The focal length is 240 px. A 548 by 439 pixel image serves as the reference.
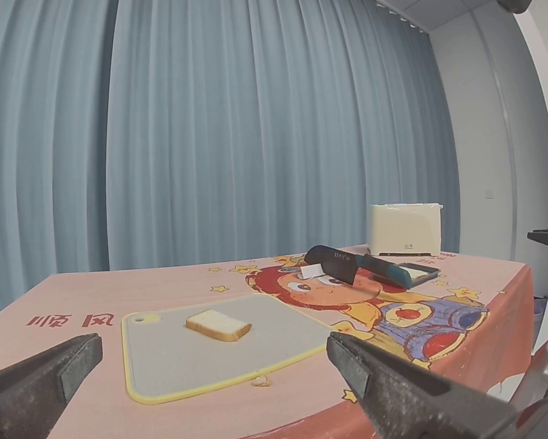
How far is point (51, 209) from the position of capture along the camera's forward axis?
0.800m

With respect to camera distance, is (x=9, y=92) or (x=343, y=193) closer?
(x=9, y=92)

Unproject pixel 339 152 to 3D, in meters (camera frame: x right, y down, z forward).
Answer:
(0.445, -0.434, 1.615)

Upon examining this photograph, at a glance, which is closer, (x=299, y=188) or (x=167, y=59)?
(x=167, y=59)

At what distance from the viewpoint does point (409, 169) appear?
77.94 inches

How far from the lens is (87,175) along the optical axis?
2.863 ft

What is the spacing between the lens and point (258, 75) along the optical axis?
1304 mm

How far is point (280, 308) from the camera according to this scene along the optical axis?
0.389m

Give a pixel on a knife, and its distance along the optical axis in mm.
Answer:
(356, 265), 501 mm

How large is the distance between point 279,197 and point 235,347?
46.07 inches

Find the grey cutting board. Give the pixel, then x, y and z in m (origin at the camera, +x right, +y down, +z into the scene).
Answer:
[169,358], at (-0.108, 0.156, 0.231)

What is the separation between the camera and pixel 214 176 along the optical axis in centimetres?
120.2

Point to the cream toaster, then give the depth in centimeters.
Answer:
(405, 228), 75.8 centimeters

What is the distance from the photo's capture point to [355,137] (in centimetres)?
168.3

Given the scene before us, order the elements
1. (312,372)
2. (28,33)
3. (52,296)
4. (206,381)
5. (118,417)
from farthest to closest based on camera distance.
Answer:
(28,33)
(52,296)
(312,372)
(206,381)
(118,417)

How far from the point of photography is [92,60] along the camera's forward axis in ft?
2.799

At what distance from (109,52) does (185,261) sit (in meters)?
1.172

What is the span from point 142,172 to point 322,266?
2.996 feet

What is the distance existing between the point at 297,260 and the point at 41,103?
4.403 feet

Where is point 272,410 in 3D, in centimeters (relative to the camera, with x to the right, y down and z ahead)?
(0.7, 16.0, 17.8)
